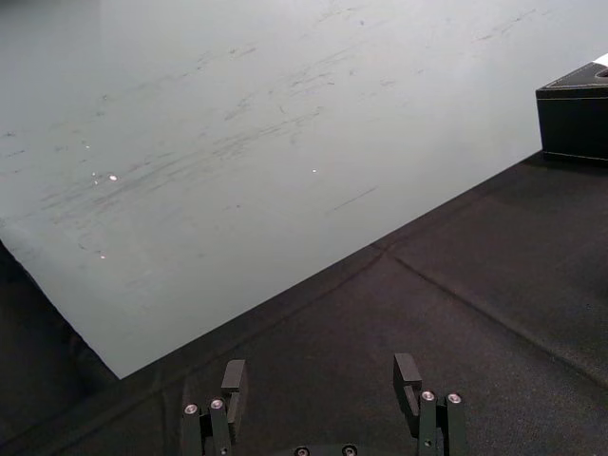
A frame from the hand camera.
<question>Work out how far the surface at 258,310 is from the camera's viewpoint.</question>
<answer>About 0.592 meters from the camera.</answer>
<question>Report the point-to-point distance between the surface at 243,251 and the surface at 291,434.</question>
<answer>Roughly 0.395 meters.</answer>
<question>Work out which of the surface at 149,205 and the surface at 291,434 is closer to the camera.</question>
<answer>The surface at 291,434 is in front.</answer>
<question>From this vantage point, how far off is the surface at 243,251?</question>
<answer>It's about 0.711 meters away.</answer>
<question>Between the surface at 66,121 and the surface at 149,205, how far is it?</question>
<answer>The distance is about 0.178 meters.</answer>
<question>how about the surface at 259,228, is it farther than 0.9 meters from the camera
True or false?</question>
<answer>False.</answer>
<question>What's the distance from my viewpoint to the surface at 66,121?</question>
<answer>0.585 meters or so.</answer>
